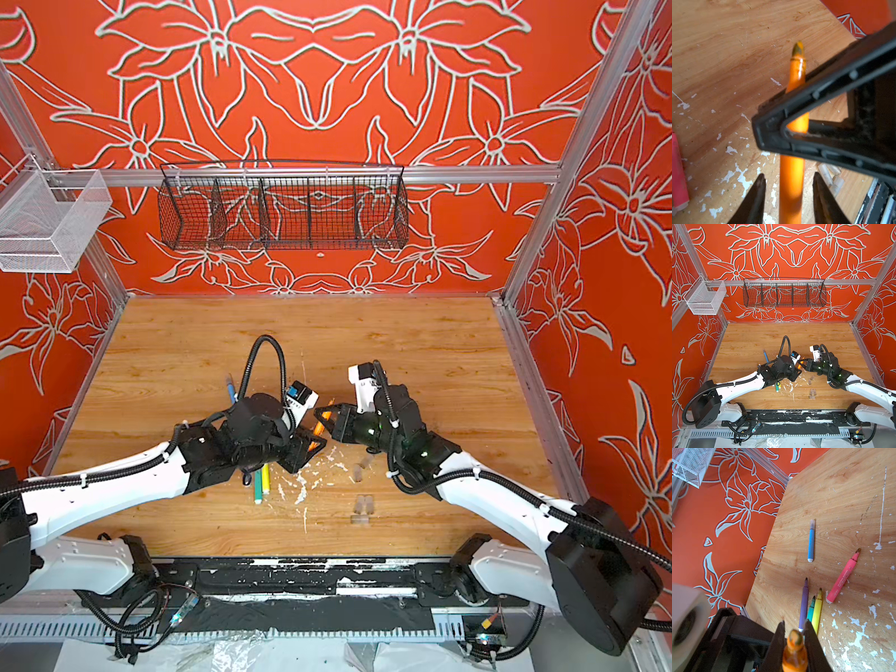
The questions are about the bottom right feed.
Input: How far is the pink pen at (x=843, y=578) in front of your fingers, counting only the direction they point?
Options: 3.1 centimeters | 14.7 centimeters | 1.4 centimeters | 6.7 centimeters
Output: 14.7 centimeters
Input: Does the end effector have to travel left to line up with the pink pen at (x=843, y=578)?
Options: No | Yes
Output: No
